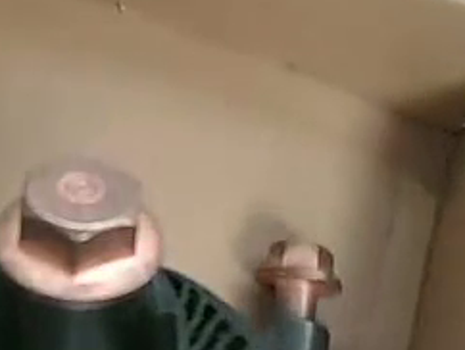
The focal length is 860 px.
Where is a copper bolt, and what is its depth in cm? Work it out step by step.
Position in the image: (300, 275)
Edges: (272, 244), (325, 297)
Span in pixels = √((325 - 272)² + (297 - 244)²) = 75 px
Physical span ≈ 1.7 cm
Depth = focal length × physical span / span in pixels = 860 × 1.7 / 75 = 19.5 cm
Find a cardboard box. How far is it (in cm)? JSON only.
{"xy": [35, 6], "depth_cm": 24.8}
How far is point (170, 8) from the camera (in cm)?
24.1
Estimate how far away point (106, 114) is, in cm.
23.6
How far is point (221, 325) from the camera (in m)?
0.11
